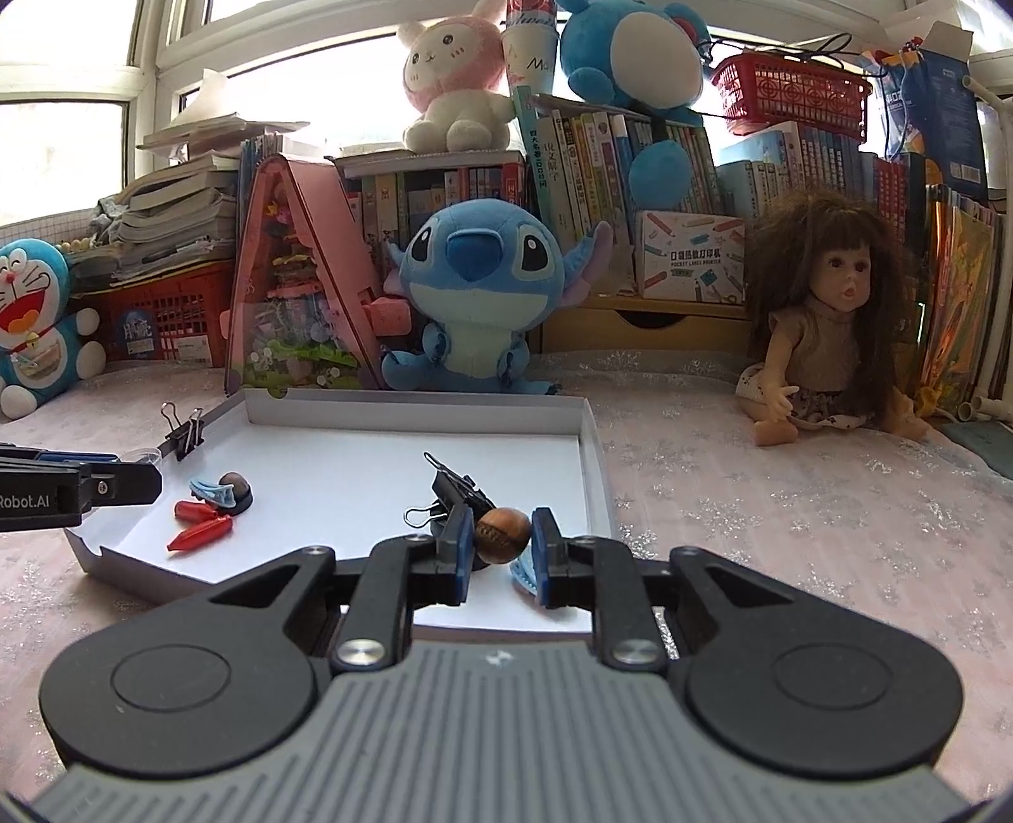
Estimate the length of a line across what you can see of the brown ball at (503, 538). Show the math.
True span ≈ 1.6 cm
Opposite edges: (503, 508), (503, 564)
Span in pixels = 564 - 508 = 56 px
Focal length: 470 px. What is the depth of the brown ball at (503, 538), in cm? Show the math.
Distance from the camera = focal length * true span / span in pixels = 470 * 1.6 / 56 = 13.4 cm
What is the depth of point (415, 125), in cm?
49.9
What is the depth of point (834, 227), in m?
0.315
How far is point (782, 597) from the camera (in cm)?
6.4
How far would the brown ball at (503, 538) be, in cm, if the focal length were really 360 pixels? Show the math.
Distance from the camera = focal length * true span / span in pixels = 360 * 1.6 / 56 = 10.3 cm
